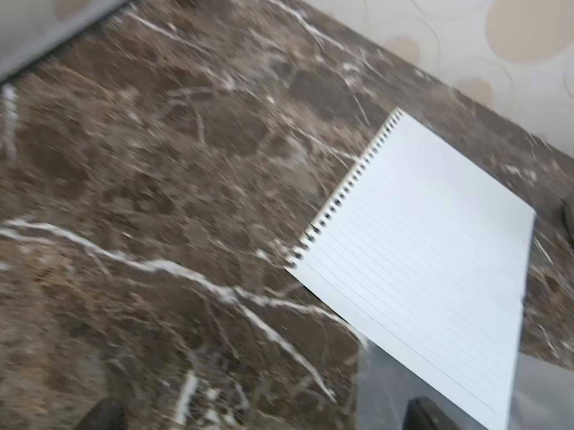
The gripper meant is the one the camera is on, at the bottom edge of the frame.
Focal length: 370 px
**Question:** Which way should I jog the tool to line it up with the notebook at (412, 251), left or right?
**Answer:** Right

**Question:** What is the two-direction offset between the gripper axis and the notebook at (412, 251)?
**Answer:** 0.127 m right / 0.084 m down

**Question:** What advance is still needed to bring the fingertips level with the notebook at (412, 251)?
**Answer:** Approx. 0.202 m

